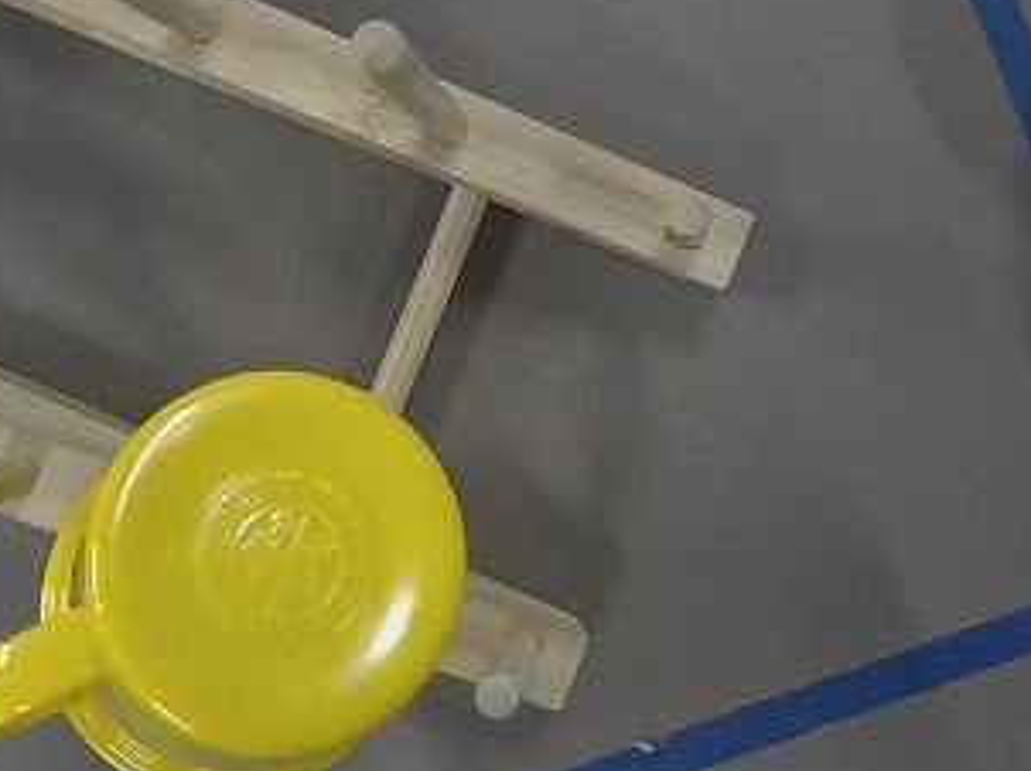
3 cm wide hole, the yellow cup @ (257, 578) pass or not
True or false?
false
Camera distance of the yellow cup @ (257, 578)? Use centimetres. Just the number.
27.0
